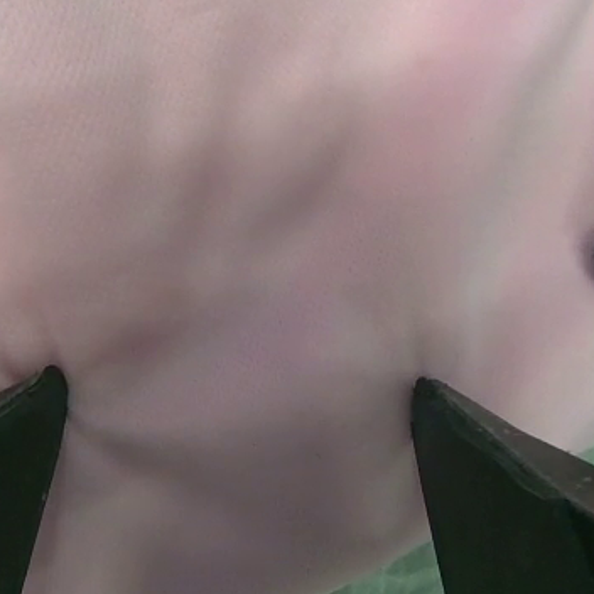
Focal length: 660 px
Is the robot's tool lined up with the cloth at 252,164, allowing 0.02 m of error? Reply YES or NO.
NO
